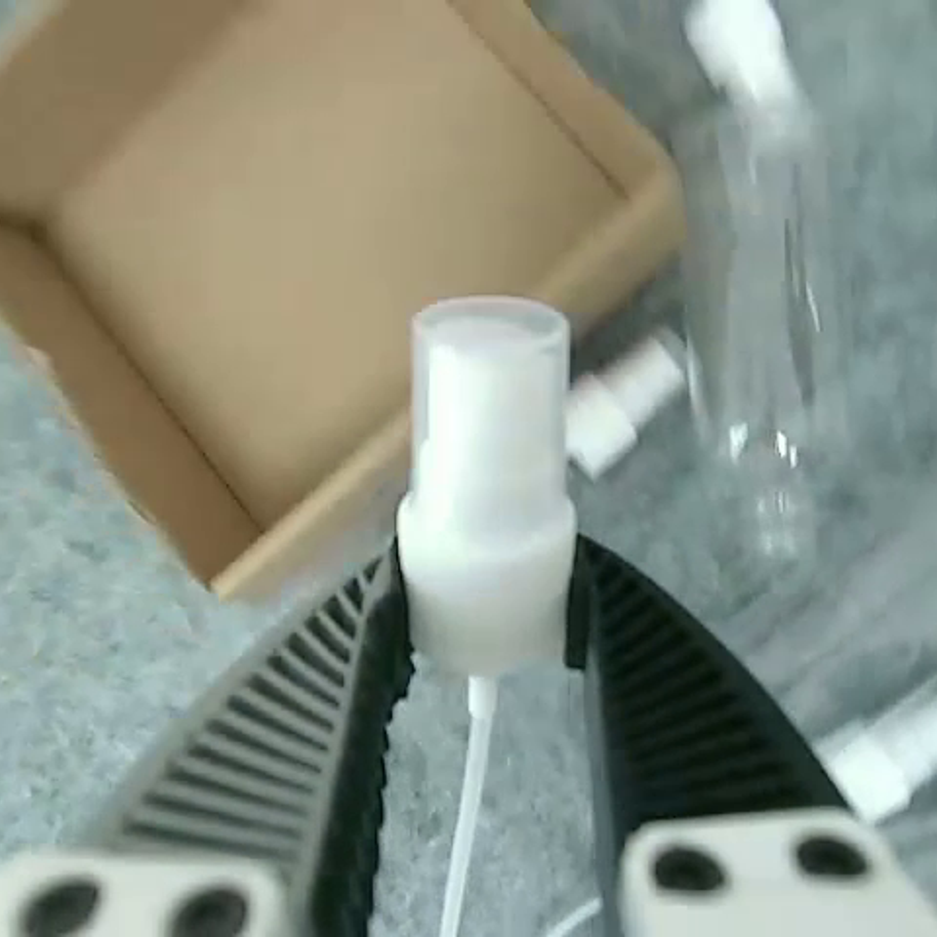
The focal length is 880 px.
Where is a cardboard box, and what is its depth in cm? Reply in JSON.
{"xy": [207, 200], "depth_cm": 28.5}
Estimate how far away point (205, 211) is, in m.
0.285
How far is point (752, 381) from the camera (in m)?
0.252
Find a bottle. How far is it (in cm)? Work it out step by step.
Location: (750, 155)
Edges: (688, 284), (834, 274)
Apparent size = √((834 − 688)² + (284 − 274)²) = 146 px
Actual size ≈ 4.1 cm
Depth = focal length × actual size / apparent size = 880 × 4.1 / 146 = 24.7 cm
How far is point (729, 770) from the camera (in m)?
0.090
